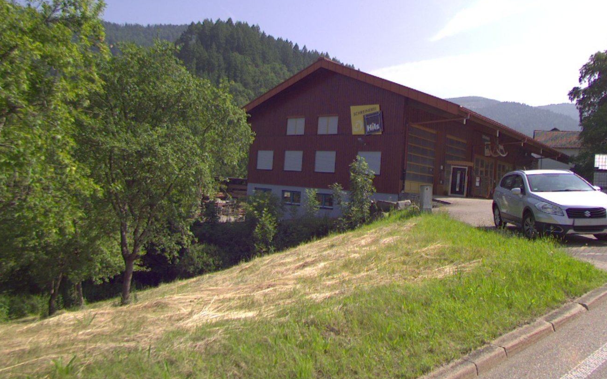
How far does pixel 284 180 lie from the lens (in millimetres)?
35914

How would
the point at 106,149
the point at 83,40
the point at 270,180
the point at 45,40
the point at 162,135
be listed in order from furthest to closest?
the point at 270,180, the point at 162,135, the point at 106,149, the point at 45,40, the point at 83,40

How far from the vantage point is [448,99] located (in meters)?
26.3

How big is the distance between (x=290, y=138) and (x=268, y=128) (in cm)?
270

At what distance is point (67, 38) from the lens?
19.5ft

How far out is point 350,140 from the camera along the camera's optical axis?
31.9 meters

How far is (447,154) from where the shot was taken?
116 ft

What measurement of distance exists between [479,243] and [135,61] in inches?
356

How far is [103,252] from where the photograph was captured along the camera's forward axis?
51.4 feet

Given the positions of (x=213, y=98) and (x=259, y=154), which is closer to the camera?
(x=213, y=98)

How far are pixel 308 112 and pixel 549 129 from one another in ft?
153

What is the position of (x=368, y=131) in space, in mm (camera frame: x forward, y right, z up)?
(30914, 4338, 3766)

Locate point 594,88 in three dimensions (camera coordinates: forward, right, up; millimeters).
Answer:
(53489, 33980, 11362)

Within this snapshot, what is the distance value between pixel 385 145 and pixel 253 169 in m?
12.6

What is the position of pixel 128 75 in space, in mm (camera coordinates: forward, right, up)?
(12213, -4671, 2941)

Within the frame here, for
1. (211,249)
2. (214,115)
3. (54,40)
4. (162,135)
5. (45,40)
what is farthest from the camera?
(211,249)

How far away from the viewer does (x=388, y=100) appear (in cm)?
3006

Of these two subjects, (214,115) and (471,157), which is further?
(471,157)

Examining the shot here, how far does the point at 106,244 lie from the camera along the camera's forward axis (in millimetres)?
16342

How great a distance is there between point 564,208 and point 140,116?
400 inches

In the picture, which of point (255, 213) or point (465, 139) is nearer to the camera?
point (255, 213)

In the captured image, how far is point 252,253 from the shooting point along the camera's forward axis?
26625mm

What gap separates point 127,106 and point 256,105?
80.3 feet
